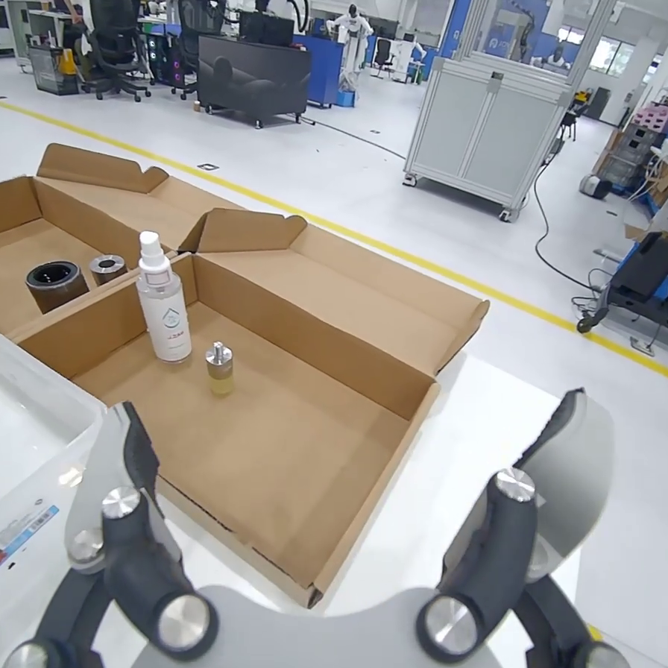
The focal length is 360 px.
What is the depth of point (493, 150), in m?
2.640
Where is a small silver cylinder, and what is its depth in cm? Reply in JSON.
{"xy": [107, 269], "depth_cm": 41.0}
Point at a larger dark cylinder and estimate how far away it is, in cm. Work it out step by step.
Location: (51, 285)
Opposite edges: (32, 294), (81, 270)
Size in pixels = √((81 - 32)² + (294 - 270)²) = 55 px
Physical size ≈ 5.2 cm
Depth = focal length × physical size / size in pixels = 360 × 5.2 / 55 = 34.0 cm
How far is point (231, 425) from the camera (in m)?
0.357
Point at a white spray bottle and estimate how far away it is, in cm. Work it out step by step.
Location: (162, 305)
Opposite edges: (140, 302), (182, 291)
Size in pixels = √((182 - 140)² + (302 - 291)²) = 43 px
Physical size ≈ 4.0 cm
Depth = focal length × physical size / size in pixels = 360 × 4.0 / 43 = 33.5 cm
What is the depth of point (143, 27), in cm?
363.8
